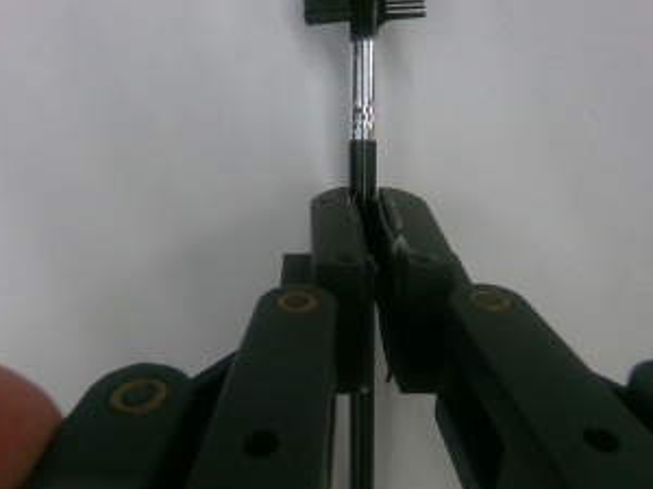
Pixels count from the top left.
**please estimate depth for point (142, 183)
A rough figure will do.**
I'd say 11 cm.

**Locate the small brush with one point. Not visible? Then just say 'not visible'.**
(364, 48)

